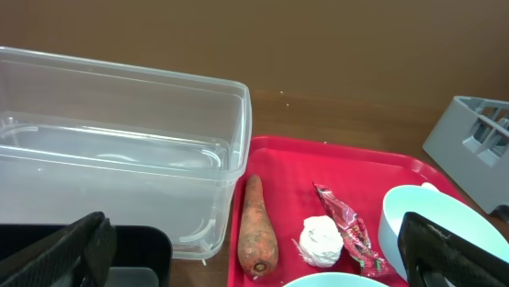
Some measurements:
Question: how far forward must the claw go to be level with the red candy wrapper
Answer: Roughly 11.1 centimeters ahead of the tips.

Question: how far forward must the claw go to be level with the red tray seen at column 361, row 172
Answer: Roughly 28.2 centimeters ahead of the tips.

Question: Could you work out how far sideways the hand has to go to line up with the red tray?
Answer: About 15.1 centimeters right, I think.

Question: How much should the hand move in the plane normal to the approach direction to point right at the red candy wrapper?
Answer: I'd say 10.8 centimeters right and 16.3 centimeters down.

